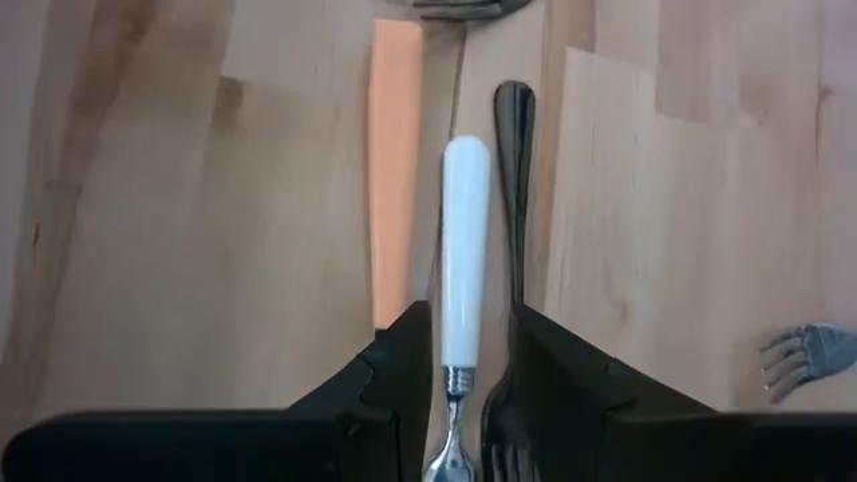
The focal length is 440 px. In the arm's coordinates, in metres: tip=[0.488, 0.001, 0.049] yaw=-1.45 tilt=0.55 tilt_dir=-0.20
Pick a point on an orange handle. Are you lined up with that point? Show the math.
Orange handle: pixel (397, 47)
Going straight down, the gripper lands at: (435, 320)
Gap right in the image ≈ -0.016 m
Gap up in the image ≈ 0.100 m
Image right, in the arm's axes = (cos(yaw), sin(yaw)) = (cos(-1.45), sin(-1.45)) = (0.121, -0.993)
Image up, in the arm's axes = (-sin(yaw), cos(yaw)) = (0.993, 0.121)
Move = gap right × image right + gap up × image up = -0.016 × (0.121, -0.993) + 0.100 × (0.993, 0.121) = (0.097, 0.028) m
New position = tip + move = (0.488, 0.001) + (0.097, 0.028) = (0.585, 0.029) m
Distance to move = √(0.097² + 0.028²) = 0.101 m
Lined up (within 0.02 m)? 0.101 ≥ 0.02, so no
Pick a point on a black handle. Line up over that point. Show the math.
Black handle: pixel (513, 95)
Going straight down, the gripper lands at: (435, 320)
Gap right in the image ≈ 0.032 m
Gap up in the image ≈ 0.089 m
Image right, in the arm's axes = (cos(yaw), sin(yaw)) = (cos(-1.45), sin(-1.45)) = (0.121, -0.993)
Image up, in the arm's axes = (-sin(yaw), cos(yaw)) = (0.993, 0.121)
Move = gap right × image right + gap up × image up = 0.032 × (0.121, -0.993) + 0.089 × (0.993, 0.121) = (0.092, -0.021) m
New position = tip + move = (0.488, 0.001) + (0.092, -0.021) = (0.580, -0.020) m
Distance to move = √(0.092² + (-0.021)²) = 0.094 m
Lined up before moving (within 0.02 m)? 0.094 ≥ 0.02, so no
